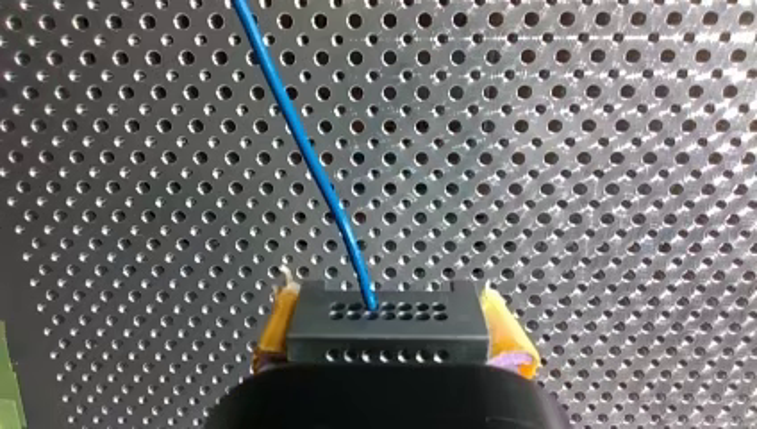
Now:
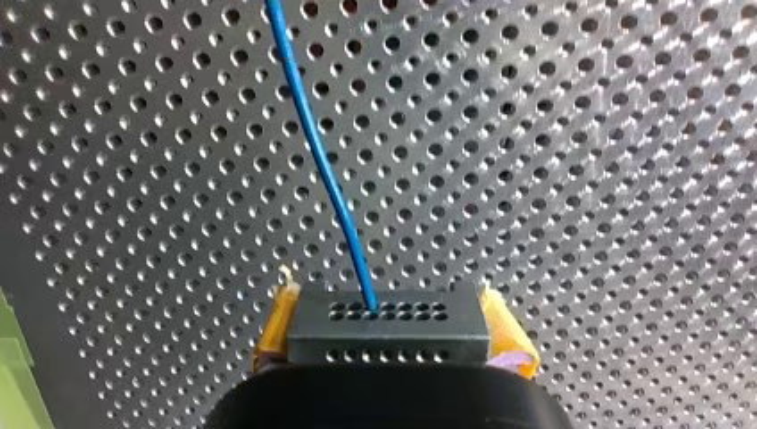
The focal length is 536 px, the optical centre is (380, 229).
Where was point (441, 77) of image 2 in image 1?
[397, 218]
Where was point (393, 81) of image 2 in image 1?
[359, 217]
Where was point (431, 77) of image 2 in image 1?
[389, 217]
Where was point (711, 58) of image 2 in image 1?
[615, 223]
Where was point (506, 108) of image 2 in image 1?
[449, 245]
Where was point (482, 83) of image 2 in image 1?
[430, 225]
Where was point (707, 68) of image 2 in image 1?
[612, 230]
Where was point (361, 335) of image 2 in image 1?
on the gripper
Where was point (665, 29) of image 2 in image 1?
[576, 198]
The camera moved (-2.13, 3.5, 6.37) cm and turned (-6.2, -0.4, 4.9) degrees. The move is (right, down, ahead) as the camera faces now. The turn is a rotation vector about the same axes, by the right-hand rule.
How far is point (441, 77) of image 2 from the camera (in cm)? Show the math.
Same point in image 1: (397, 218)
Lens distortion: small
Without the rotation = (397, 218) rotated by (6.2, 0.4, -4.9) degrees = (397, 158)
Shift in y = 158 − 77 = 81 px
Pixels from centre = 158 − 229 = -71 px
Depth = (focal length × move down − pixels from centre × move ahead) / shift = (536 × 3.5 − (-71) × 6.37) / 81 = (1876 − (-452.27)) / 81 = 2328.27 / 81 = 28.7 cm
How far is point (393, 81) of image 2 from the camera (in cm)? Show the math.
Same point in image 1: (359, 217)
Lens distortion: small
Without the rotation = (359, 217) rotated by (6.2, 0.4, -4.9) degrees = (359, 160)
Shift in y = 160 − 81 = 79 px
Pixels from centre = 160 − 229 = -69 px
Depth = (focal length × move down − pixels from centre × move ahead) / shift = (536 × 3.5 − (-69) × 6.37) / 79 = (1876 − (-439.53)) / 79 = 2315.53 / 79 = 29.3 cm
